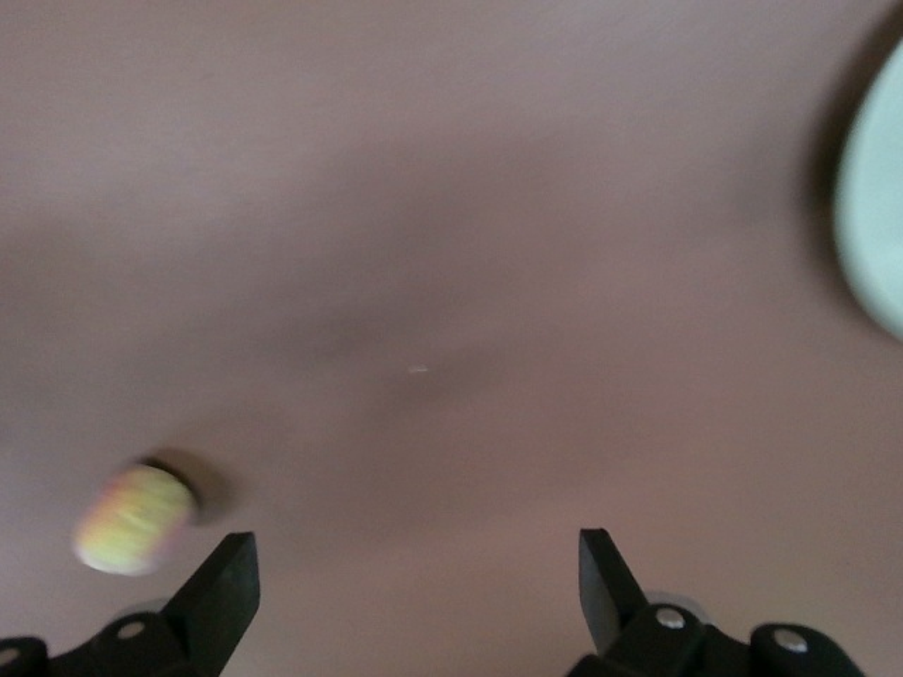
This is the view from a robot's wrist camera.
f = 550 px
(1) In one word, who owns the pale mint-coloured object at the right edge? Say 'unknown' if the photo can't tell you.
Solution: Unknown
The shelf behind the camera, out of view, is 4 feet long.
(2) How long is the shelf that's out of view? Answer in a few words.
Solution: 4 feet
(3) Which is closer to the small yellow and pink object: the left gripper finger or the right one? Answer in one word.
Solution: Left
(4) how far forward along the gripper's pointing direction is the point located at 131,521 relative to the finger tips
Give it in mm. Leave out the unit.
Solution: 206
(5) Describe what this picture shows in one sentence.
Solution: A blurry view of a brownish surface with a small yellow and pink object on the left, part of a pale mint-coloured round object at the right edge, and two black gripper fingers at the bottom.
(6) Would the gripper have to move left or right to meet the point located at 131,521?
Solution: left
